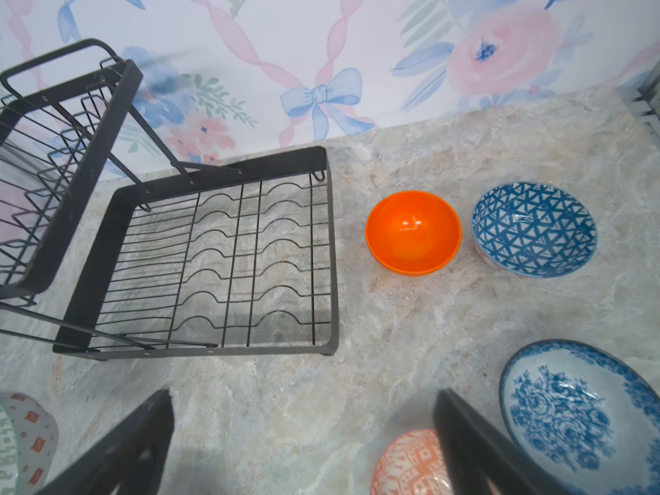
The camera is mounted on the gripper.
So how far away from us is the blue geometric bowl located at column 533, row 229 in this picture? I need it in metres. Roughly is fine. 0.38 metres
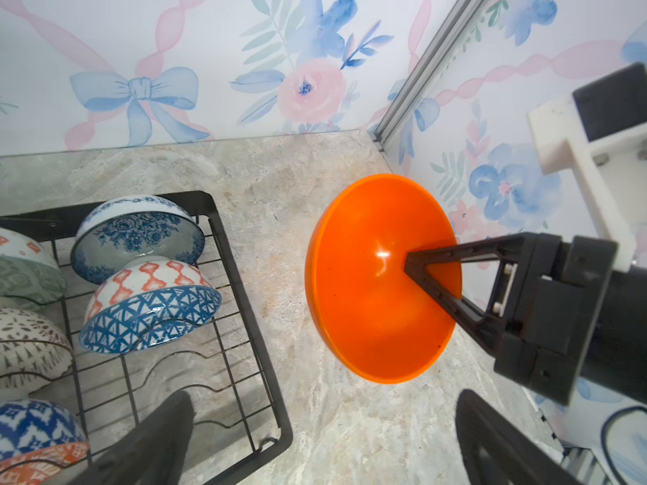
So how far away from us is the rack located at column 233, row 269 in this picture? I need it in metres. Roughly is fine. 0.33 metres
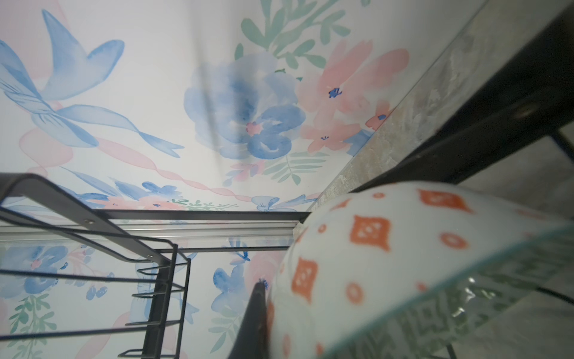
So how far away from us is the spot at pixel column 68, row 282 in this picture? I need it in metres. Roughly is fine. 0.49 metres
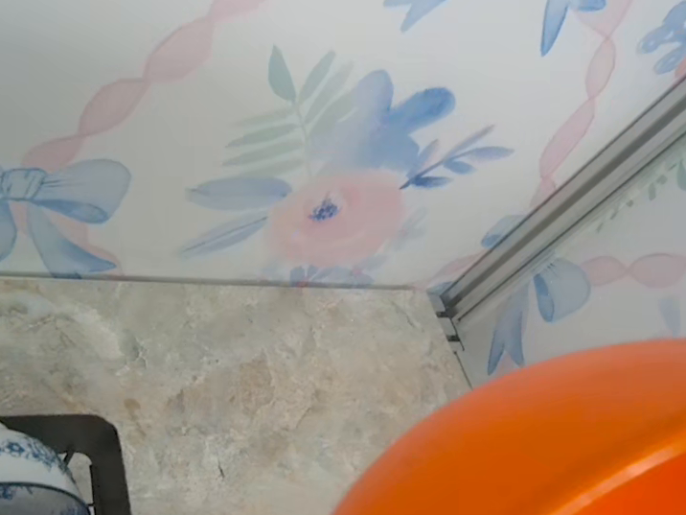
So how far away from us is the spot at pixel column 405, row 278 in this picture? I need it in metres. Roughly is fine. 0.73 metres
